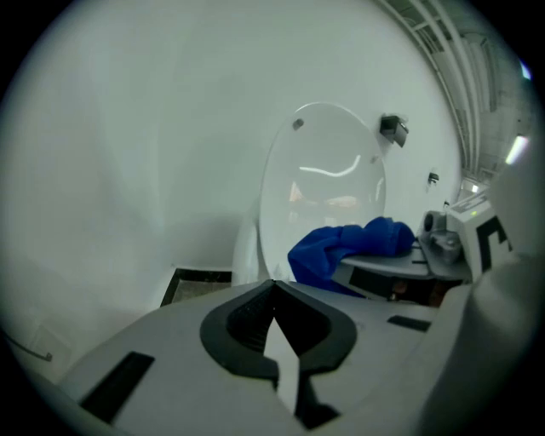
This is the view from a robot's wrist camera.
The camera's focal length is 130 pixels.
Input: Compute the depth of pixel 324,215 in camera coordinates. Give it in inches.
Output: Pixel 324,215 sits about 11.0 in away.
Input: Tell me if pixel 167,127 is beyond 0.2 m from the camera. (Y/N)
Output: Y
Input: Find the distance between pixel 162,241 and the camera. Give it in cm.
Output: Estimated at 49.5 cm.
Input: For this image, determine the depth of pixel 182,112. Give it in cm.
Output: Roughly 32.5 cm.
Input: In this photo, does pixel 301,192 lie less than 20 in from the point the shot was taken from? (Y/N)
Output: Y
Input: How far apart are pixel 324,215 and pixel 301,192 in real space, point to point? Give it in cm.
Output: Close to 8.4 cm.
